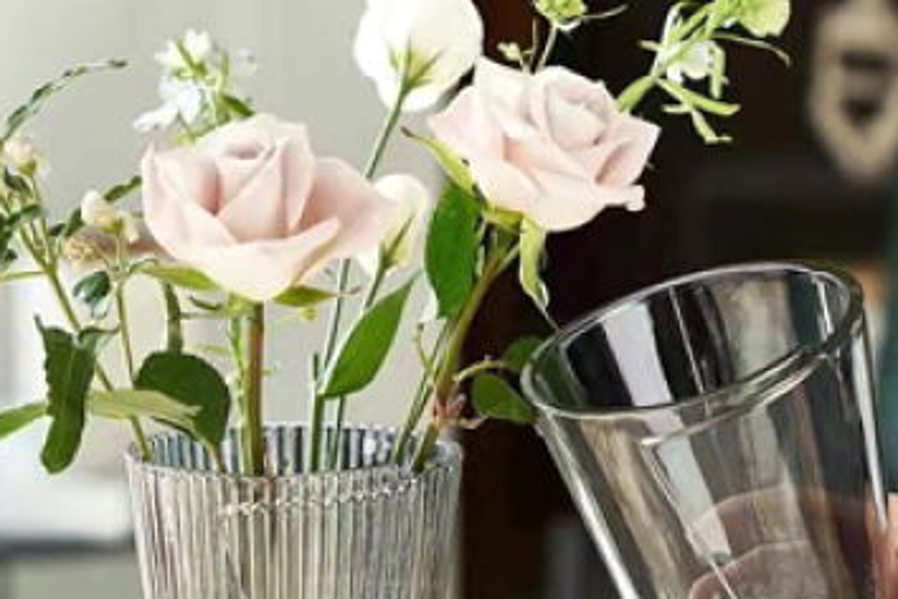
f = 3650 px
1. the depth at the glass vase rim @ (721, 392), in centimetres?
Its depth is about 113.2 cm.
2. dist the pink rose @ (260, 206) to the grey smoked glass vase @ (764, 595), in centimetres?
The distance is about 20.1 cm.
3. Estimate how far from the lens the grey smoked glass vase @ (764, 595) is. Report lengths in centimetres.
Roughly 116.0 cm from the viewpoint.
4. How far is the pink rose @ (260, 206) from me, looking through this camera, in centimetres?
114.1 cm or so.
